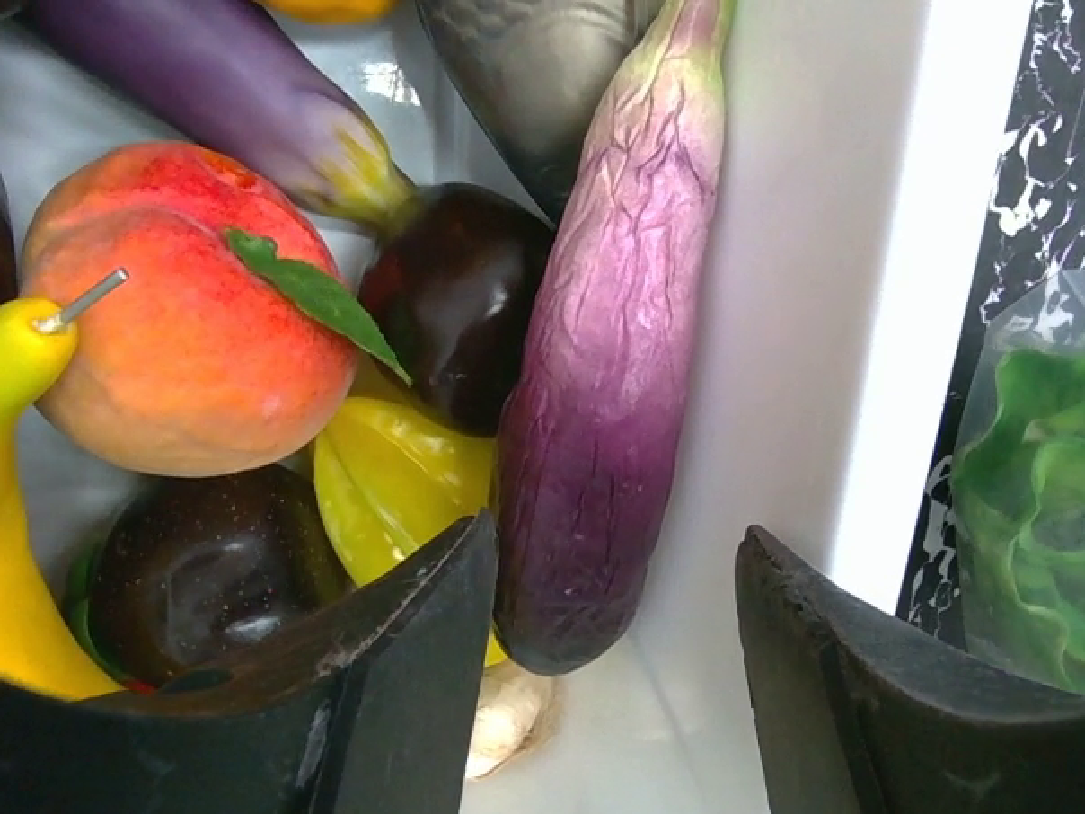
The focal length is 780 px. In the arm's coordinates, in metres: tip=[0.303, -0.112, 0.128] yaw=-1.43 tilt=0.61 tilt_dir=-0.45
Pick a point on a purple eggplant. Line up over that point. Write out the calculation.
Purple eggplant: pixel (590, 426)
Spot straight below the gripper: (576, 489)
Error right in the image ≈ 0.003 m
Error up in the image ≈ 0.015 m
Image right, in the arm's axes = (cos(yaw), sin(yaw)) = (cos(-1.43), sin(-1.43)) = (0.140, -0.990)
Image up, in the arm's axes = (-sin(yaw), cos(yaw)) = (0.990, 0.140)
Move = error right × image right + error up × image up = 0.003 × (0.140, -0.990) + 0.015 × (0.990, 0.140) = (0.015, -0.001) m
New position = tip + move = (0.303, -0.112) + (0.015, -0.001) = (0.318, -0.113) m
Distance to move = √(0.015² + (-0.001)²) = 0.015 m
Lined up before moving (within 0.02 m)? 0.015 < 0.02, so yes
